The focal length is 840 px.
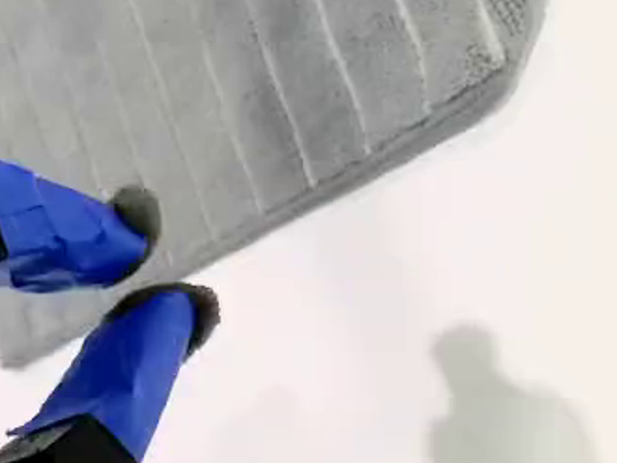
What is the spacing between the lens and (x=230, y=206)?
310mm

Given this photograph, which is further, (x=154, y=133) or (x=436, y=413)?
(x=154, y=133)

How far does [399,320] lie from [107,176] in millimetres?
158

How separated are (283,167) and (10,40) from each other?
0.195m

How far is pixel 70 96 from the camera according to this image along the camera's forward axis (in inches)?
14.79

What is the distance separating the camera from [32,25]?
1.286ft

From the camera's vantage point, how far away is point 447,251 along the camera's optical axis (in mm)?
253

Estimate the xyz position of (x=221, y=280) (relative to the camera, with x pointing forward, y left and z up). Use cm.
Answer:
(31.7, 3.3, -1.9)

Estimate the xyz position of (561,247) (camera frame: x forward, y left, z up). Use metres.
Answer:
(0.231, -0.067, -0.004)

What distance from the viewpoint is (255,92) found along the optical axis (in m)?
0.297

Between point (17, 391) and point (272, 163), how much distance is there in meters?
0.200

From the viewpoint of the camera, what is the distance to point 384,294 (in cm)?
26.9

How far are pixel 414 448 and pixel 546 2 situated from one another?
0.136 meters

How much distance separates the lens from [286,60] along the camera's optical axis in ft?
0.935

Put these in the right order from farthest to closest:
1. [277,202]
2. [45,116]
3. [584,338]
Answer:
[45,116]
[277,202]
[584,338]

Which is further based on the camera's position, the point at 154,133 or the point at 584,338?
the point at 154,133

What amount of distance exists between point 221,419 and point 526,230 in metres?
0.143

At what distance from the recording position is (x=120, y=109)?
350mm

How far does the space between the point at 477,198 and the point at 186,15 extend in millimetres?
139

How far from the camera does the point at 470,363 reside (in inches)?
9.88

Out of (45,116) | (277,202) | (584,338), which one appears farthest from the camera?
(45,116)

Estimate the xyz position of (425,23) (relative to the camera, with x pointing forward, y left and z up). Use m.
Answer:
(0.249, -0.034, 0.061)

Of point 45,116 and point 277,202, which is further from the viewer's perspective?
point 45,116
